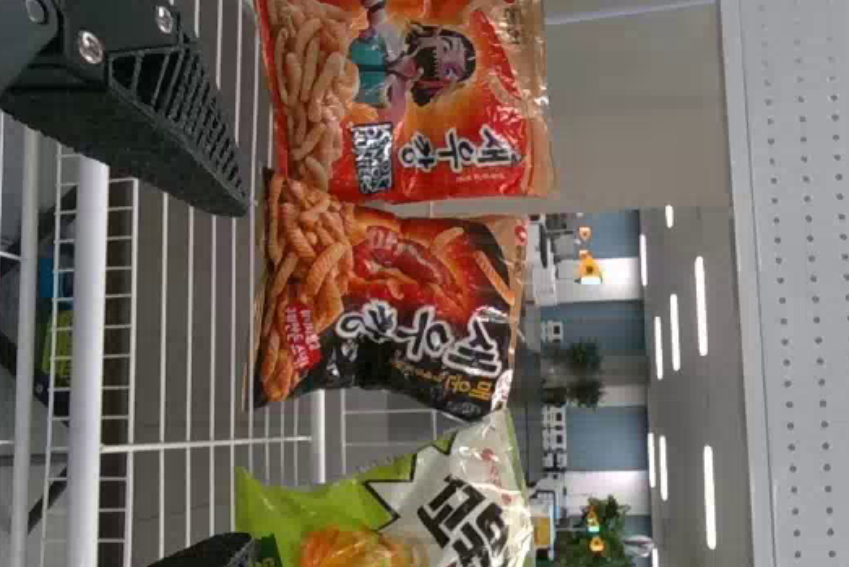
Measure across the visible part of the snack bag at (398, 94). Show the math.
Actual span ~ 20.2 cm
Opposite edges: (271, 94), (546, 94)
Span in pixels = 546 - 271 = 275 px
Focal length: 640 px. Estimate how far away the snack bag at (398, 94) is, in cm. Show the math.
Depth = focal length * actual span / span in pixels = 640 * 20.2 / 275 = 47.0 cm
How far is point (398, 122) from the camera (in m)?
0.48
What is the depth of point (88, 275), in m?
0.28
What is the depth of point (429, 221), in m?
0.49
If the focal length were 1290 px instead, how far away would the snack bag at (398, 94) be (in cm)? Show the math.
Depth = focal length * actual span / span in pixels = 1290 * 20.2 / 275 = 94.8 cm
